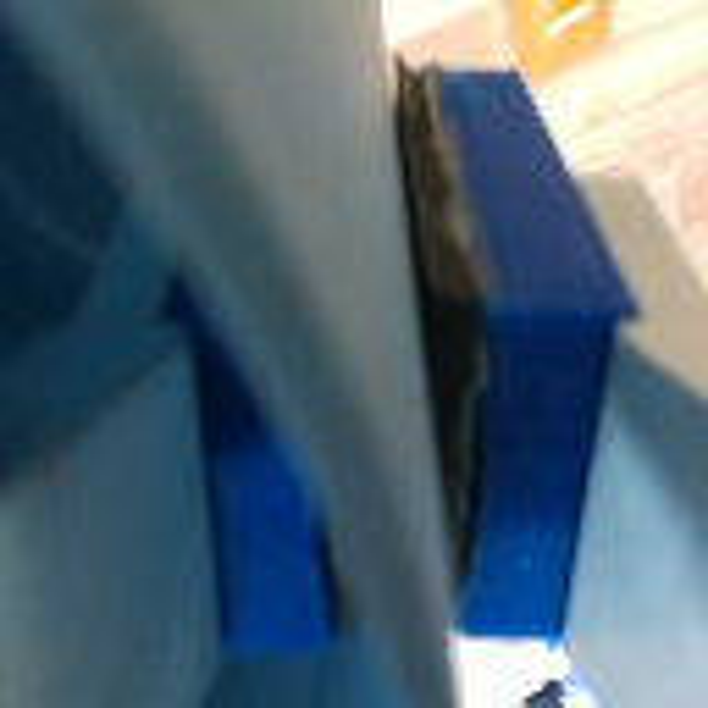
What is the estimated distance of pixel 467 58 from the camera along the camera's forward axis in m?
0.38

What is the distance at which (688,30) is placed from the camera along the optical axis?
38.5 cm

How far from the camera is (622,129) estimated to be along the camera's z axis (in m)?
0.41

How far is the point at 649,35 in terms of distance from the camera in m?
0.39

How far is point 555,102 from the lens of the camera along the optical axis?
397 mm

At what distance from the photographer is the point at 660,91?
400 mm

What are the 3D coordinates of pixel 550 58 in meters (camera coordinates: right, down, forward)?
(0.104, -0.117, 0.365)

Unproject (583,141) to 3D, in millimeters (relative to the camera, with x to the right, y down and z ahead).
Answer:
(136, -94, 409)

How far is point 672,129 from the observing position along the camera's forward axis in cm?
41.1

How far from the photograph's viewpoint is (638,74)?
39.4cm

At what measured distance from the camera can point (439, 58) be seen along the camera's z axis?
38.0cm

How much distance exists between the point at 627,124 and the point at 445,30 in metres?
0.12

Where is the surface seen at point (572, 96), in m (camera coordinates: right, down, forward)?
(0.125, -0.110, 0.397)
